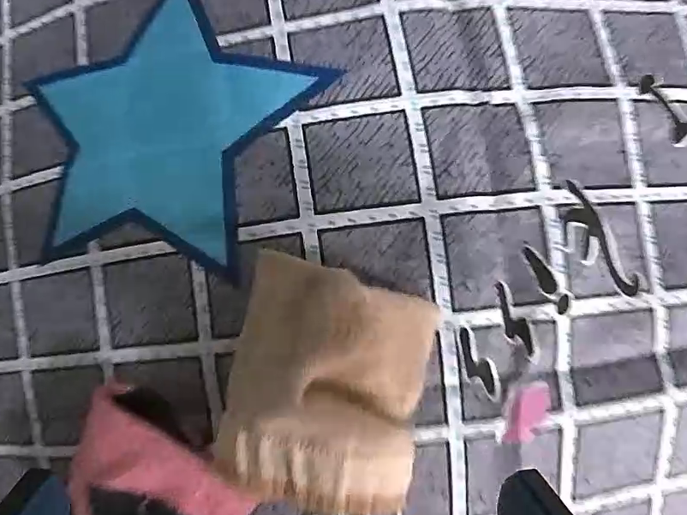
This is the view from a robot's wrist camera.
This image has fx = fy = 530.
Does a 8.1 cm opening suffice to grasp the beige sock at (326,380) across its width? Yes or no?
Yes.

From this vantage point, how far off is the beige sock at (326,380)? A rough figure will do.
I'd say 0.14 m.

